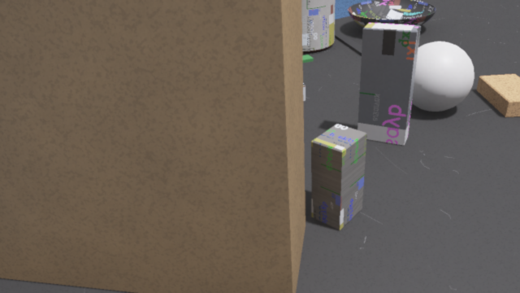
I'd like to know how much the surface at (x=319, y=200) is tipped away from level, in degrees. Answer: around 90°
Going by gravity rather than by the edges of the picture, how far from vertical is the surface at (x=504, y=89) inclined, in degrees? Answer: around 89°
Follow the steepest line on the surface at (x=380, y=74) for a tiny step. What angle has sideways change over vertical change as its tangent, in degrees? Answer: around 0°
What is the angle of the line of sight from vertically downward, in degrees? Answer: around 60°
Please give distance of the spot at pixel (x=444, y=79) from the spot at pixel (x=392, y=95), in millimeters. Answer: around 56 mm
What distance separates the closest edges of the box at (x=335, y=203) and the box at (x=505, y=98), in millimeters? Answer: around 174 mm
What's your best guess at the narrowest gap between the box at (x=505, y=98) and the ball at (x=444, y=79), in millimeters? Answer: around 24 mm
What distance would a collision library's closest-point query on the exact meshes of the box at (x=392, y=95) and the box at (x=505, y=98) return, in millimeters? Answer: around 88 mm
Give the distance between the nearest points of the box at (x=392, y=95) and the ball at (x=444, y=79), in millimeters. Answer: around 31 mm
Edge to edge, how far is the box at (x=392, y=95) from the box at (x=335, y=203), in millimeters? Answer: around 80 mm
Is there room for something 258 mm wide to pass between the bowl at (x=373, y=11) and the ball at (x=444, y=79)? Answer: no
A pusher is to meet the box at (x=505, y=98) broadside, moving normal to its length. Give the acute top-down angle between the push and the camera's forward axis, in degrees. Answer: around 90°
